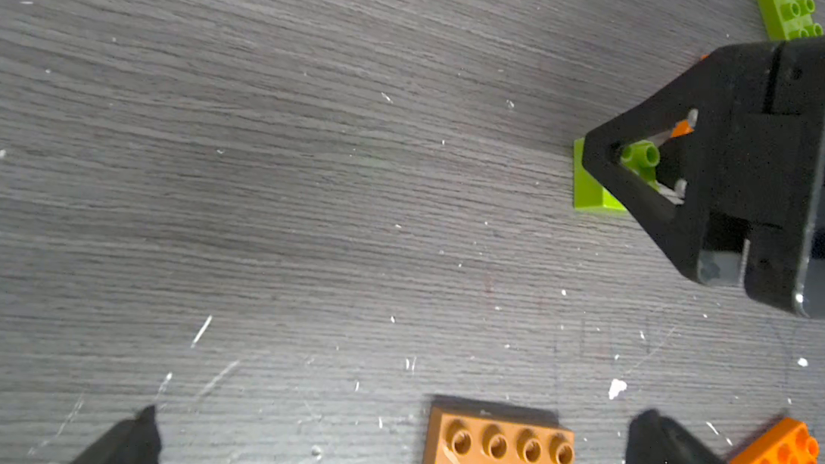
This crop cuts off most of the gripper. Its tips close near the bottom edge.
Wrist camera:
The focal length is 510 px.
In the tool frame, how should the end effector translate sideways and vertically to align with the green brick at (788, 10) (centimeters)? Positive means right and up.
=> [+24.6, +2.7]
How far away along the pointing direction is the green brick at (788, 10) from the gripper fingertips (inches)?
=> 9.9
